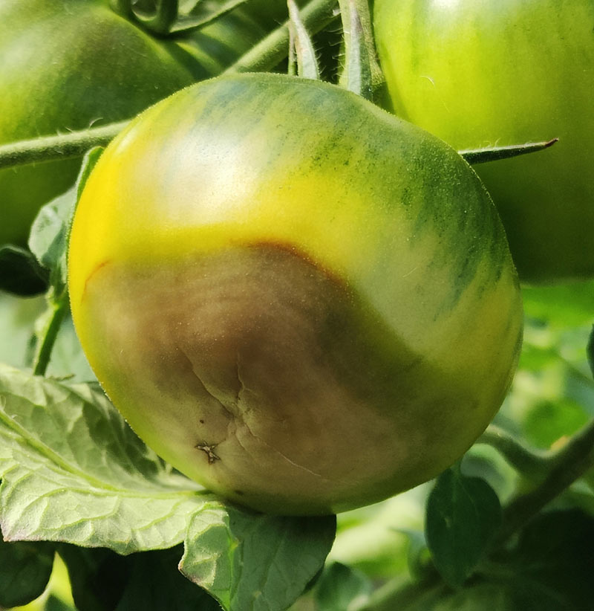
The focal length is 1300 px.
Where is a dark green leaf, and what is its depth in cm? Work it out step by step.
Position in the image: (459, 523)
Edges: (452, 586), (465, 477)
Size in the image = sqrt((465 - 452)^2 + (586 - 477)^2) = 110 px
Real size ≈ 2.1 cm
Depth = focal length * real size / size in the image = 1300 * 2.1 / 110 = 24.8 cm
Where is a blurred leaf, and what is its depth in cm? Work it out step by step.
Position in the image: (59, 225)
Edges: (54, 291), (97, 146)
Size in the image = sqrt((97 - 54)^2 + (291 - 146)^2) = 151 px
Real size ≈ 2.8 cm
Depth = focal length * real size / size in the image = 1300 * 2.8 / 151 = 24.1 cm
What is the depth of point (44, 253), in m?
0.240
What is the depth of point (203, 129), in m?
0.184
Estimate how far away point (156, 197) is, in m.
0.180
